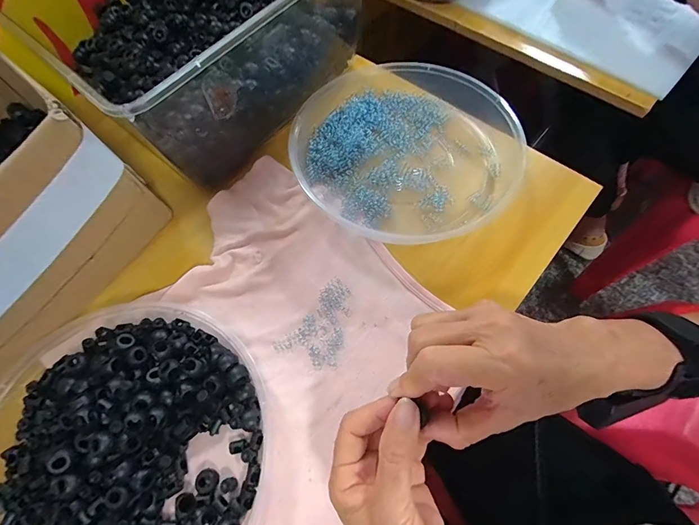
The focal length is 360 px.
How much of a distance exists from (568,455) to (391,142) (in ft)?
1.296

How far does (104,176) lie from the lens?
299mm

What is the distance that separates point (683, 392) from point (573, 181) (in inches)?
8.89

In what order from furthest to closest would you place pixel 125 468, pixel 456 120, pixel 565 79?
pixel 565 79 → pixel 456 120 → pixel 125 468

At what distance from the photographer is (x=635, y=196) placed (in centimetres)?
90.0

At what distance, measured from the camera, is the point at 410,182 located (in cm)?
37.9

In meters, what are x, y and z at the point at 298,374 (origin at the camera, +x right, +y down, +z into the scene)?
(-0.045, 0.098, 0.314)

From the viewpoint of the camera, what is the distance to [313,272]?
0.352m

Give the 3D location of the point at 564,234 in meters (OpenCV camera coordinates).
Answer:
(0.217, -0.028, 0.362)

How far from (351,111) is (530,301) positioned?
2.239 ft

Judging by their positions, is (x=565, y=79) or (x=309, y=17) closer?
(x=309, y=17)

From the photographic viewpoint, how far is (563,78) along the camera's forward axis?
20.39 inches

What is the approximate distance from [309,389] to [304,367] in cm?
1.9

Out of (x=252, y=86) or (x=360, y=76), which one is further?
(x=360, y=76)

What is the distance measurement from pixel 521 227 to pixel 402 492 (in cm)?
27.4

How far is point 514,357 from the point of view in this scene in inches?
7.57

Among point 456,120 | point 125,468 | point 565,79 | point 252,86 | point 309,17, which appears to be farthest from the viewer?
point 565,79

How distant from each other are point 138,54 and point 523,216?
42.7 centimetres

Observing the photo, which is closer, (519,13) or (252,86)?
(252,86)

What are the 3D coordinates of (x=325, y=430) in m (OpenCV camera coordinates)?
(-0.020, 0.138, 0.295)

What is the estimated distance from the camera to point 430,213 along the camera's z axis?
361 millimetres

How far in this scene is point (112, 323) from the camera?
0.334 metres

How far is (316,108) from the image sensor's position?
1.341ft
